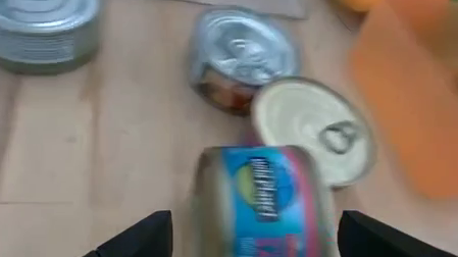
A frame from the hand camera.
**Question:** Pushing the lid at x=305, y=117 from its left side in the image, would it travel toward the middle or the edge of the photo?
**Answer:** the edge

**Question:** In the camera's view, would moving the gripper a little to the left bring it sideways nearer to the lid?
**Answer:** no

